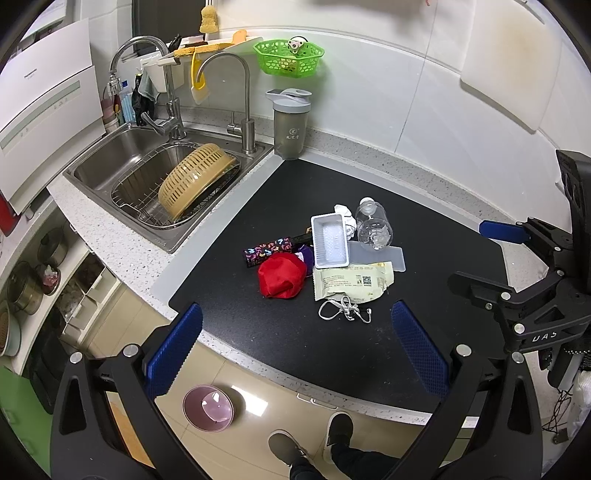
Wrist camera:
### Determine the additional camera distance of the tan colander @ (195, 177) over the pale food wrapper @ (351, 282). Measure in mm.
About 75 mm.

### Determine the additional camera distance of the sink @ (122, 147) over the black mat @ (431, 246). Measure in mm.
About 295 mm.

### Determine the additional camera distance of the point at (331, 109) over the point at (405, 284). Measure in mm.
About 147 mm.

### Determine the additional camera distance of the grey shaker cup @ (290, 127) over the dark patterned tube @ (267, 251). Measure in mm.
About 125 mm.

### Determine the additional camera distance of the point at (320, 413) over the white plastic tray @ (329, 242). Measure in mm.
About 476 mm.

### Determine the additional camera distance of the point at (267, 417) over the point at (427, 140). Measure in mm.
About 351 mm.

